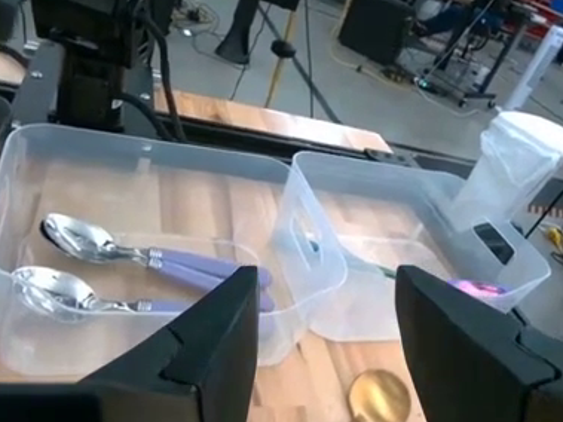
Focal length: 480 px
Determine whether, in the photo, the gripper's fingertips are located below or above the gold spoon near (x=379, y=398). above
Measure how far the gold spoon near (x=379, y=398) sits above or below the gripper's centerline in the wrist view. down: 17.2cm
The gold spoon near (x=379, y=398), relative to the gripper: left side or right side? right
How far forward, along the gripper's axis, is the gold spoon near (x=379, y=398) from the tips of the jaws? 14.7cm
